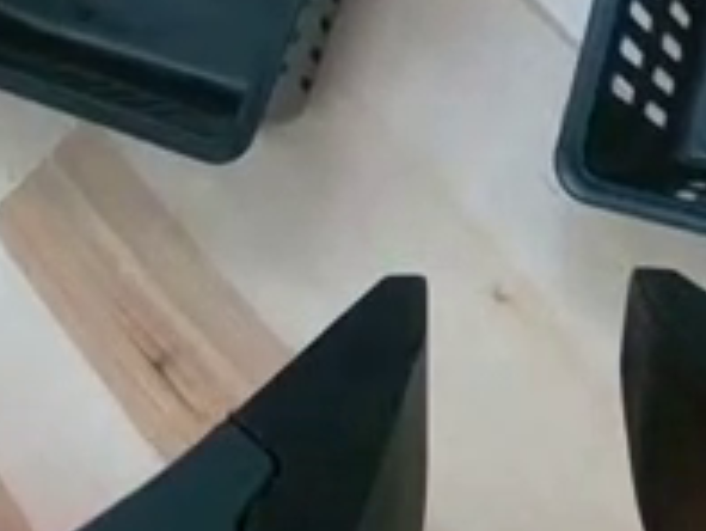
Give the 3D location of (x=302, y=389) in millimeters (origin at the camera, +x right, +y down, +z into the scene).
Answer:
(-3, 8, 81)

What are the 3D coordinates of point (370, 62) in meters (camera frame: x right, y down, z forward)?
(0.004, -0.046, 0.263)

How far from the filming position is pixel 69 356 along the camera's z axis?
285 mm

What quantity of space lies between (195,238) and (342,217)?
36 millimetres

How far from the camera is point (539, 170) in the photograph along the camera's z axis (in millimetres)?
249

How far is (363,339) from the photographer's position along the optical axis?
90 millimetres

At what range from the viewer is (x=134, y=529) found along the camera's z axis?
0.064m

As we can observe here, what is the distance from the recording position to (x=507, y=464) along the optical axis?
25.0 cm

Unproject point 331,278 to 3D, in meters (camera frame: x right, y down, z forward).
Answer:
(-0.004, 0.002, 0.265)

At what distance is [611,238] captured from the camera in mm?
244

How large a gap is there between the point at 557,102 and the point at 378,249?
51 mm

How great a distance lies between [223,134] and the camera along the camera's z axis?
21.7cm

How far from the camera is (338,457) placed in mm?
72

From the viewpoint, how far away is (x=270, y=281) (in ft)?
0.884

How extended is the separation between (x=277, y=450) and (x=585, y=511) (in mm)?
183

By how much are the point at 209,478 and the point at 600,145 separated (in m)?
0.142

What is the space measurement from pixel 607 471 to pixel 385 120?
89 mm
